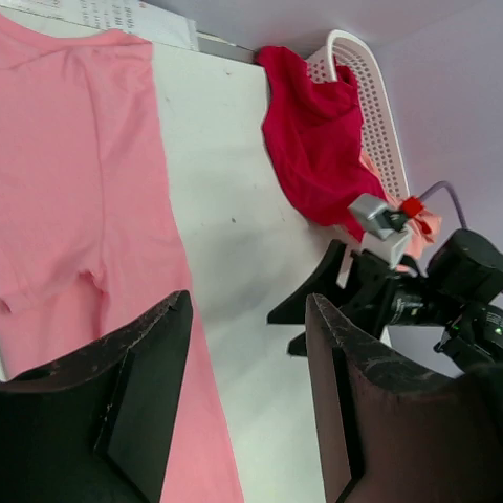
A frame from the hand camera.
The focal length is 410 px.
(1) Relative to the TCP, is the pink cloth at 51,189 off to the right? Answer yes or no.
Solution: No.
